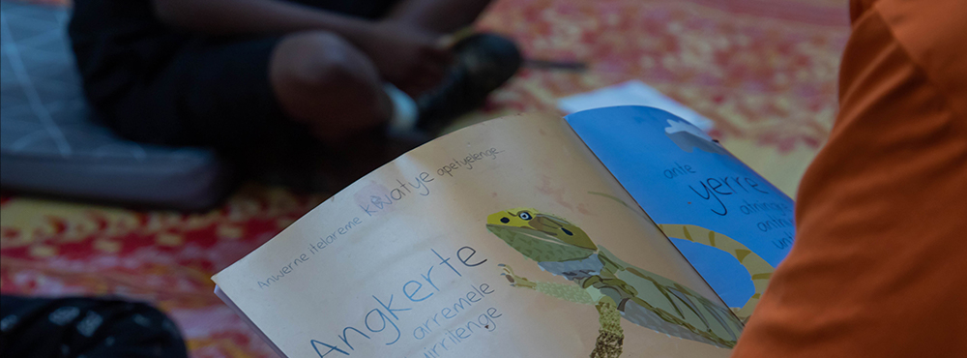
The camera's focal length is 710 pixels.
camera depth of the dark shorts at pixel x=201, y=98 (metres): 0.979
